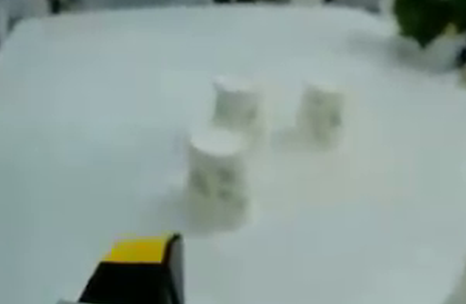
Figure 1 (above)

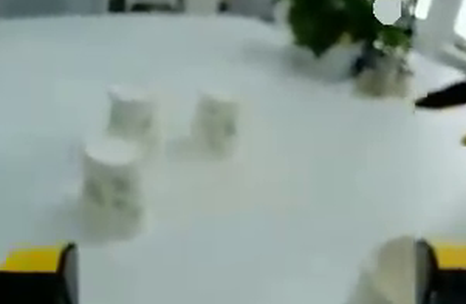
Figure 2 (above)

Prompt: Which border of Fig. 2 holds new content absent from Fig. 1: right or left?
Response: Right

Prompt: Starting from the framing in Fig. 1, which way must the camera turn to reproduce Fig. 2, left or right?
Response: Right

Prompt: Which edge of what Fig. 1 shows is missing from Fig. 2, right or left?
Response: Left

